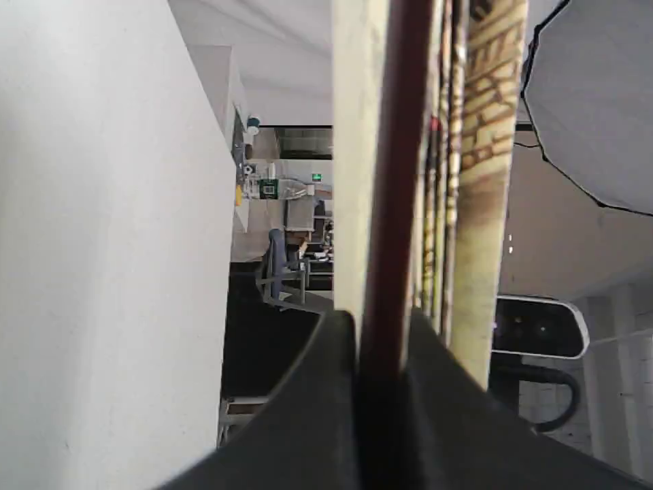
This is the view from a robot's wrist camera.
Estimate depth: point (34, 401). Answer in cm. 28.0
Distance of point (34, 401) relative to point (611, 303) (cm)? 483.8
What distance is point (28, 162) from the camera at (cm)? 26.2
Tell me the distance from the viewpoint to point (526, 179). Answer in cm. 462.0
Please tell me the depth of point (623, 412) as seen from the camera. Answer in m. 4.464
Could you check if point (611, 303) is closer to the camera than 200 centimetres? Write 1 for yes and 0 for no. 0
